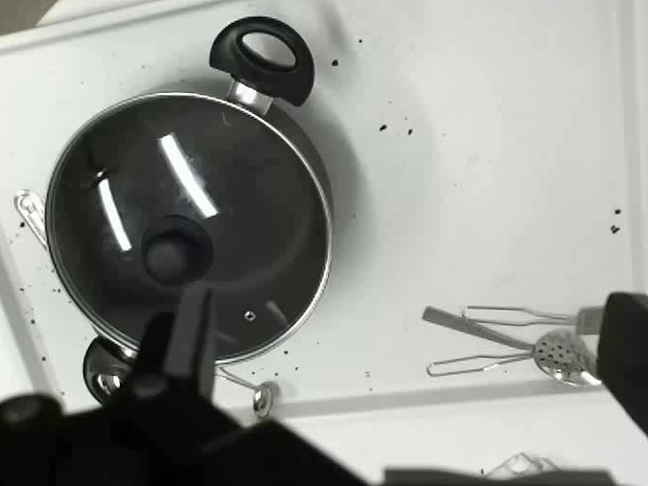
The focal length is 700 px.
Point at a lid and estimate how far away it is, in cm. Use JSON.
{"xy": [183, 199], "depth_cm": 69.2}
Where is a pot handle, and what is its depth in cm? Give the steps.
Pixel: (277, 80)
Edges: (220, 32), (313, 77)
Apparent size = √((313 − 220)² + (77 − 32)²) = 103 px
True size ≈ 7.7 cm
Depth = focal length × true size ÷ apparent size = 700 × 7.7 ÷ 103 = 52.3 cm
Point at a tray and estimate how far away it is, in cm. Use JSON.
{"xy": [477, 121], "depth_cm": 62.2}
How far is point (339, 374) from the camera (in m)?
0.75
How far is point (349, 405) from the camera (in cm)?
76.0
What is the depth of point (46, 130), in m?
0.69
